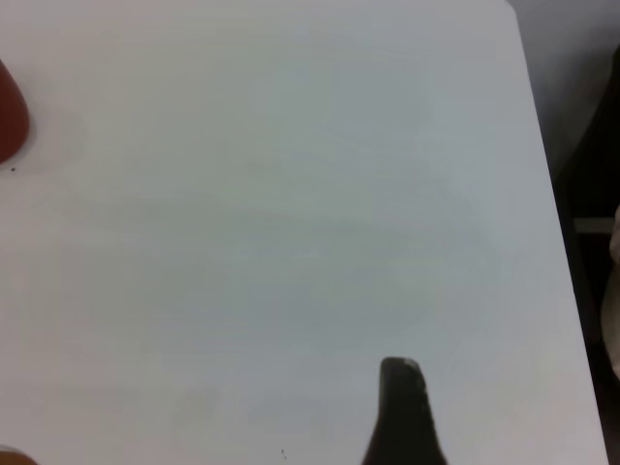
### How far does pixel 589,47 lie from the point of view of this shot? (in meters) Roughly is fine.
0.81

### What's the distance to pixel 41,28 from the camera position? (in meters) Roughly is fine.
0.60

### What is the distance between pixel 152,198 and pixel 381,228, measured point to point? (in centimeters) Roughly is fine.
20

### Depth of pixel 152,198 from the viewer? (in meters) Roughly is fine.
0.51

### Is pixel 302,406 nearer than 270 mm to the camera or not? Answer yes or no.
No

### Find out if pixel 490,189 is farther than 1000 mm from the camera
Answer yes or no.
No

